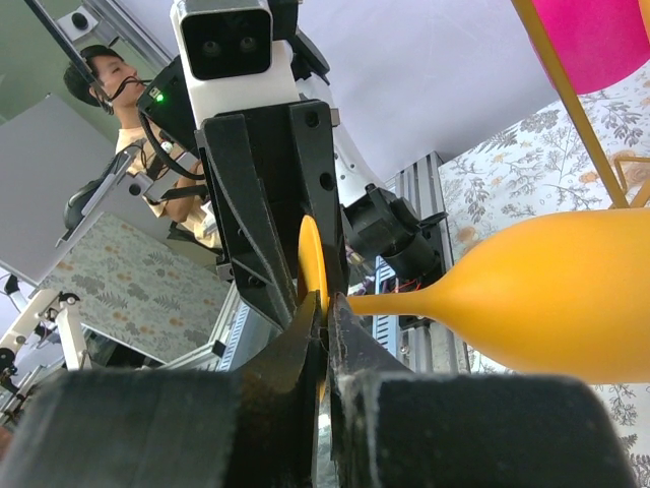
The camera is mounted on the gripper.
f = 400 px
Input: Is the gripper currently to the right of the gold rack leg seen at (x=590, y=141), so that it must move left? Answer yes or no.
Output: no
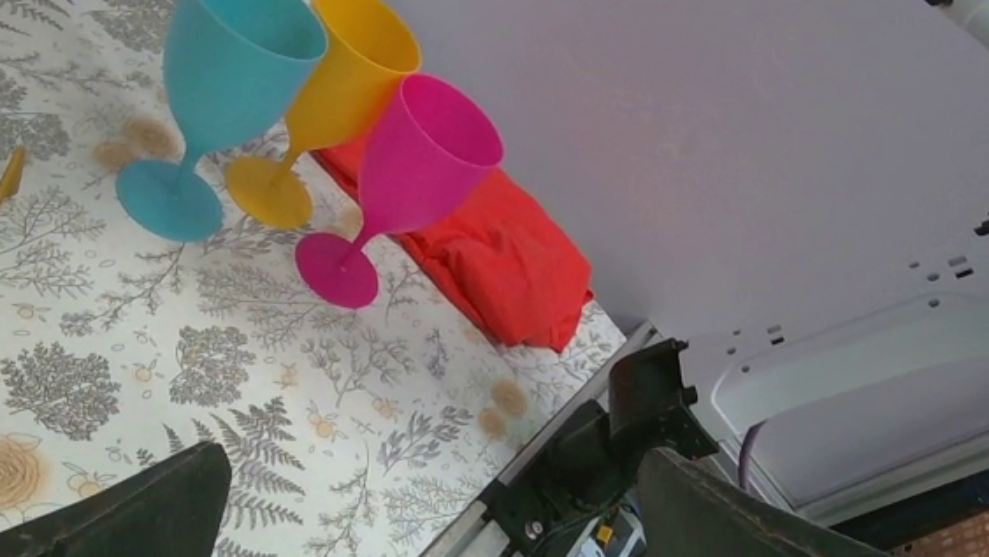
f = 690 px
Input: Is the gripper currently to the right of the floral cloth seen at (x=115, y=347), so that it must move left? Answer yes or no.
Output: yes
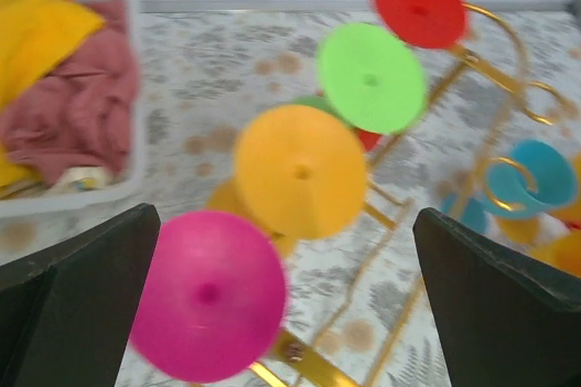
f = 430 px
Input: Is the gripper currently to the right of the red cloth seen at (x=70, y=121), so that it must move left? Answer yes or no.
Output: yes
